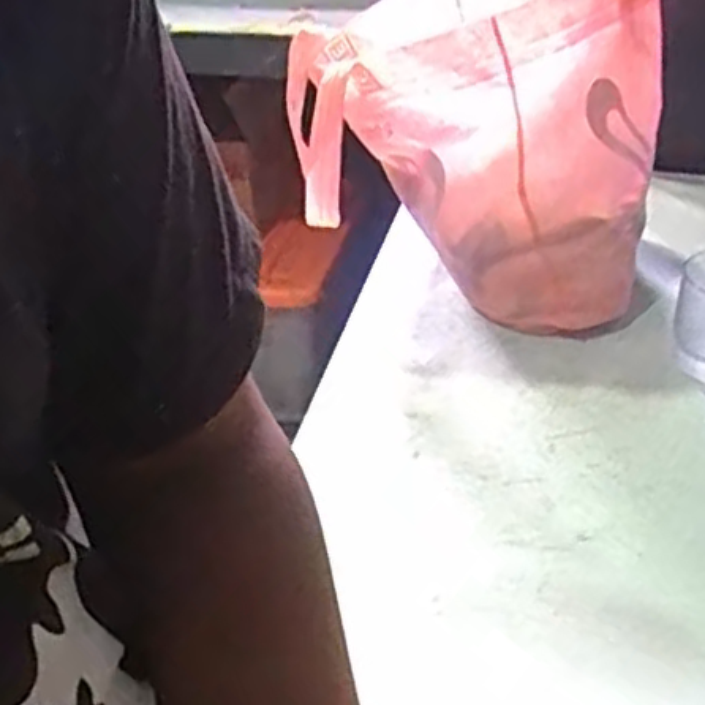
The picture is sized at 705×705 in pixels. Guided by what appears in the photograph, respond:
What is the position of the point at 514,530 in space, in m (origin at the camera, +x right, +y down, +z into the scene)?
(0.115, 0.126, 0.660)

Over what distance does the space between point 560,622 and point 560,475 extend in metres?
0.14

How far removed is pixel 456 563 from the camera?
25.30 inches

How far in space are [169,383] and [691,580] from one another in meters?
0.42

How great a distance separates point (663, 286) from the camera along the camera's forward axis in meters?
0.92

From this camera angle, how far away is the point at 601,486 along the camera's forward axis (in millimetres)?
701

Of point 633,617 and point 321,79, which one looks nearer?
point 633,617

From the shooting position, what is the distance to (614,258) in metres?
0.87

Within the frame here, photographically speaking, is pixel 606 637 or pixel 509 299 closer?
pixel 606 637

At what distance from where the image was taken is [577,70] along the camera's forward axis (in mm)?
814

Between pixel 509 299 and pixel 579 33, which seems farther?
pixel 509 299

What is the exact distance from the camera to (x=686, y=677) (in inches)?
22.02

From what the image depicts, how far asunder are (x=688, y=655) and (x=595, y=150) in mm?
459

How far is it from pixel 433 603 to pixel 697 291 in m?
0.36

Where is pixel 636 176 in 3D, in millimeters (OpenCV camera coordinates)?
(259, -161, 854)

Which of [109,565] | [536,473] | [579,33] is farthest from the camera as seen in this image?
[579,33]

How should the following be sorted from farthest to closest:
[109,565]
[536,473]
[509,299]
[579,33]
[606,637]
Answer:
[509,299]
[579,33]
[536,473]
[606,637]
[109,565]

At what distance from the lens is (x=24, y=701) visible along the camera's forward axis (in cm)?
28.2

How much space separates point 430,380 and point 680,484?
0.23 metres

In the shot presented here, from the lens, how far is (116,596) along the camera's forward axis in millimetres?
361

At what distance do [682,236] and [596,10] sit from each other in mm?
300

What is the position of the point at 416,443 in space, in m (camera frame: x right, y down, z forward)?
(0.051, 0.072, 0.740)

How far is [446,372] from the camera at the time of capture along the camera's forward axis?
0.84 meters
